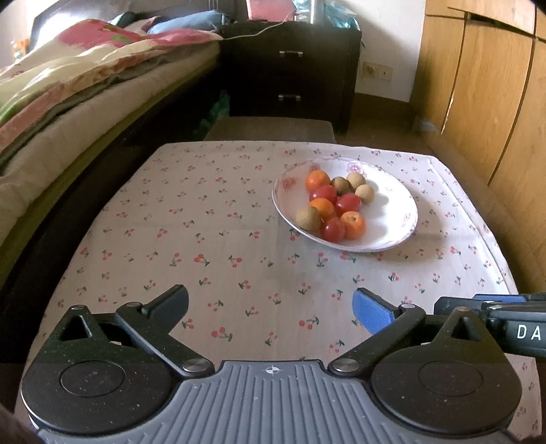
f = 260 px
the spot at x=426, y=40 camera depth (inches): 34.8
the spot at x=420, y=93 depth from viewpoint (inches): 43.1
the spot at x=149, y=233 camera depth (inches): 11.6
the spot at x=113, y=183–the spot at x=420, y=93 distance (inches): 58.3
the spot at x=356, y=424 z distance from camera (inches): 1.6
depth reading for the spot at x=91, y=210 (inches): 12.0
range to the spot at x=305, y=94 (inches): 38.0
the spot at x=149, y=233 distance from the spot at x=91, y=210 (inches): 4.5
